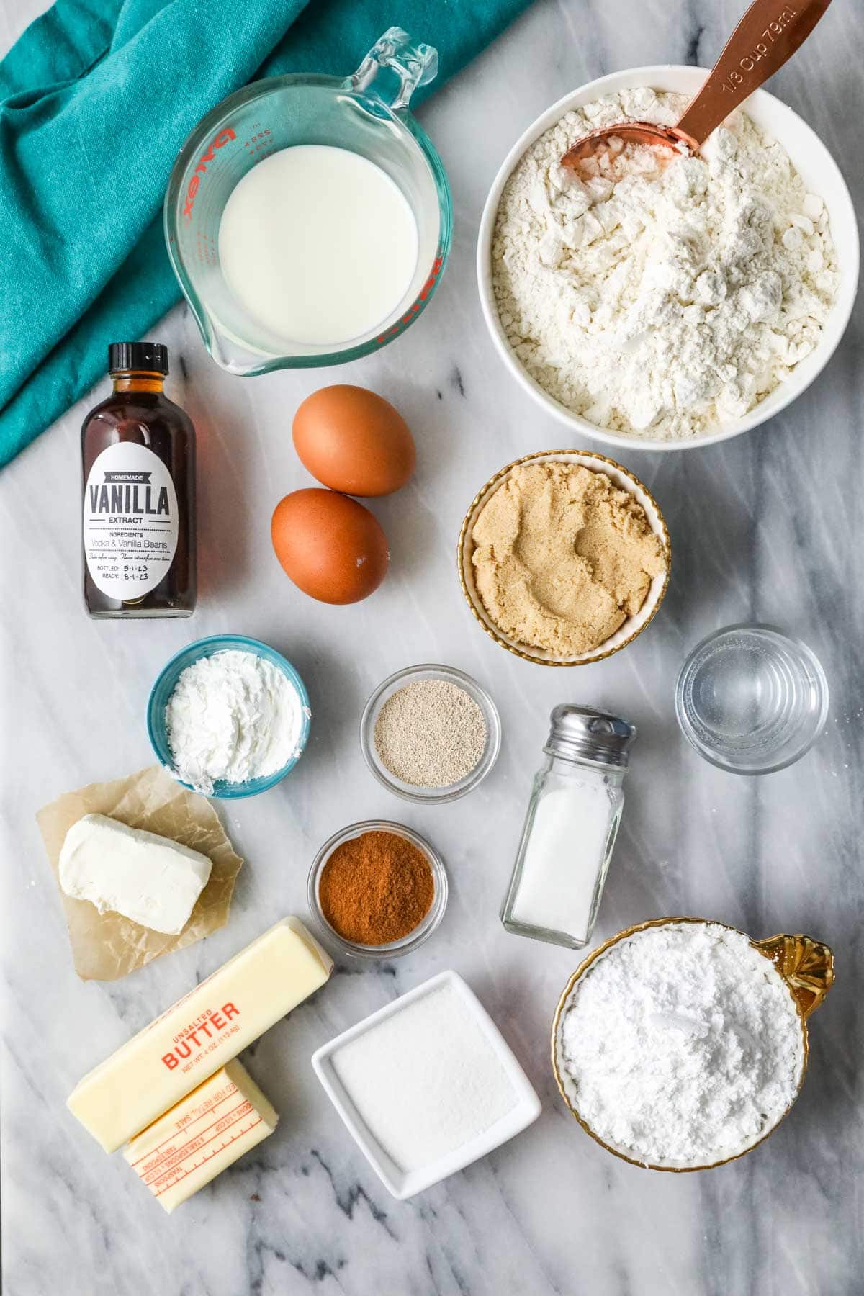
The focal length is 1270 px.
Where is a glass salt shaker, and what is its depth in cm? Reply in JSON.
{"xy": [569, 827], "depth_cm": 54.4}
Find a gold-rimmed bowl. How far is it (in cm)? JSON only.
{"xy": [790, 967], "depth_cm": 52.6}
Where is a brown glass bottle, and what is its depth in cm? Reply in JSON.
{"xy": [139, 492], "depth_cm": 52.2}
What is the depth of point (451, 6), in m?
0.535
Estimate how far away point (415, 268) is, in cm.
50.9
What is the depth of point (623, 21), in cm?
55.1
